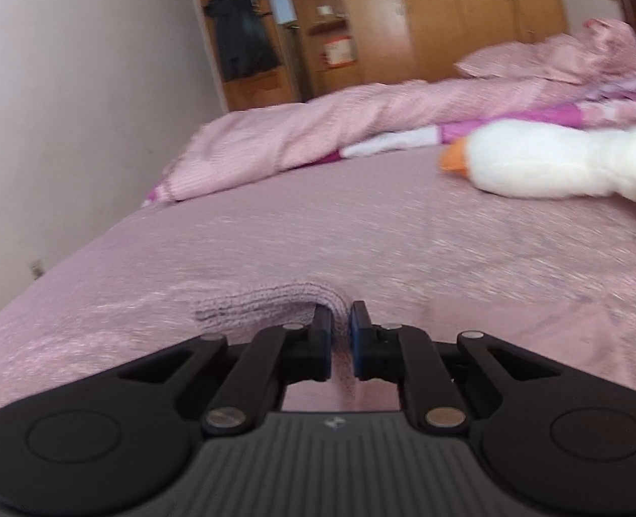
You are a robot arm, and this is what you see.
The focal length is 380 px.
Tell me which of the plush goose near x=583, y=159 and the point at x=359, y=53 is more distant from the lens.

point at x=359, y=53

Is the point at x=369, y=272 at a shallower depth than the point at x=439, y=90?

yep

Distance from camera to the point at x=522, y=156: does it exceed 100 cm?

nope

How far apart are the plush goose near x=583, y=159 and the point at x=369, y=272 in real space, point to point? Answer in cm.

33.9

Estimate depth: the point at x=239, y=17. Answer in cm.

263.7

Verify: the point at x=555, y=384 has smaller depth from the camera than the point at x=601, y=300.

yep

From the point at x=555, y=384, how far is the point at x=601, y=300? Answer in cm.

31.5

